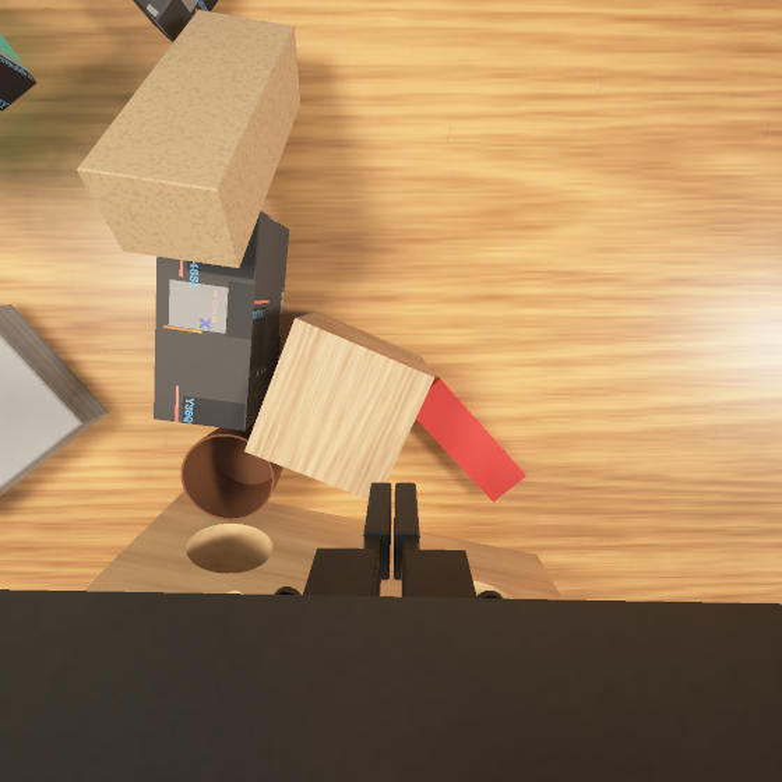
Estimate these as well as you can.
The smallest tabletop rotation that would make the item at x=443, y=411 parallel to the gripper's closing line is 48°.
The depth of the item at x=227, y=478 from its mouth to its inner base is 3.4 cm.
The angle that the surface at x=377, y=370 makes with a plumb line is 90°.
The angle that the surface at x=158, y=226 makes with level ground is 47°.
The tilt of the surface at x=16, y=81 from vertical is 0°.
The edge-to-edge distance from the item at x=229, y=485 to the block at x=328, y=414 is 0.6 cm.
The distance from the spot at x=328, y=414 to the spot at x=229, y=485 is 10.0 cm.
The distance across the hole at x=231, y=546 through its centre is 4.0 cm.
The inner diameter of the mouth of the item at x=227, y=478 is 4.4 cm.
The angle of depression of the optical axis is 77°.
